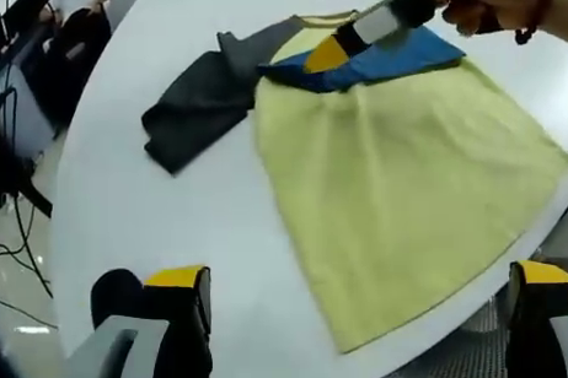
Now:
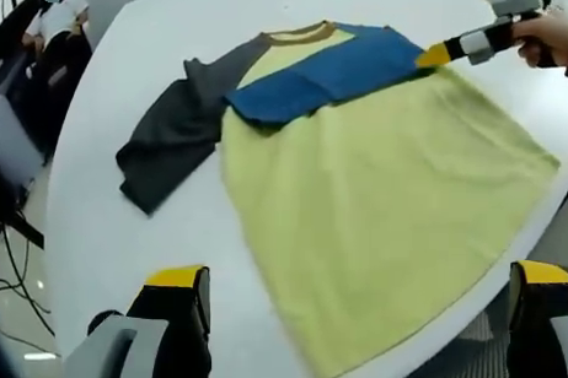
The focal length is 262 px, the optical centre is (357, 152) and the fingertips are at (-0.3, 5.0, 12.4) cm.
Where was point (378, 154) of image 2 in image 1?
[407, 133]
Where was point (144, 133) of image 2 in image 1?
[173, 96]
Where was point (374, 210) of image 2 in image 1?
[403, 183]
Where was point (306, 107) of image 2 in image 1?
[340, 83]
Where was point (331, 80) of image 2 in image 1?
[364, 61]
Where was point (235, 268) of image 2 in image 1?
[264, 231]
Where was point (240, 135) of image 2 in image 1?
[274, 104]
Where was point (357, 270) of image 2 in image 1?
[386, 238]
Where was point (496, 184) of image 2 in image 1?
[514, 171]
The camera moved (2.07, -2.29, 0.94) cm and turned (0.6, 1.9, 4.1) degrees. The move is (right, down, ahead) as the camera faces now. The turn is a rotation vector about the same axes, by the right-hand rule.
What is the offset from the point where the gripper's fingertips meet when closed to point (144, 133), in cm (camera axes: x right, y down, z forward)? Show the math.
Match in image 1: (173, 96)
Lens distortion: too large to triangulate
Estimated depth ≈ 22.1 cm
Right of the camera ≈ -23.8 cm
Down from the camera ≈ -2.1 cm
From the fingertips = (right, down, depth) − fingertips = (-23.8, -2.1, 22.1) − (-0.3, 5.0, 12.4) = (-23.5, -7.1, 9.7) cm
If I closed now, would that point be between the fingertips? no
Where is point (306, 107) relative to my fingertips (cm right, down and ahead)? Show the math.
Match in image 1: (340, 83)
Lens distortion: small
Corrected for the turn = (340, 83) rotated by (-0.6, -1.9, -4.1) degrees = (327, 87)
Shift in x = 327 − 306 = 21 px
Pixels from centre = 327 − 357 = -30 px
Depth = (focal length × move right − pixels from centre × move ahead) ÷ shift = (262 × 2.07 − (-30) × 0.94) ÷ 21 = (542.34 − (-28.2)) ÷ 21 = 570.54 ÷ 21 = 27.2 cm
Right of the camera = (x − centre x) × depth ÷ focal length = (306 − 357) × 27.2 ÷ 262 = -5.3 cm
Down from the camera = (y − centre y) × depth ÷ focal length = (107 − 152) × 27.2 ÷ 262 = -4.7 cm
From the fingertips = (right, down, depth) − fingertips = (-5.3, -4.7, 27.2) − (-0.3, 5.0, 12.4) = (-5.0, -9.7, 14.8) cm
If I closed now, would that point be between the fingertips? no
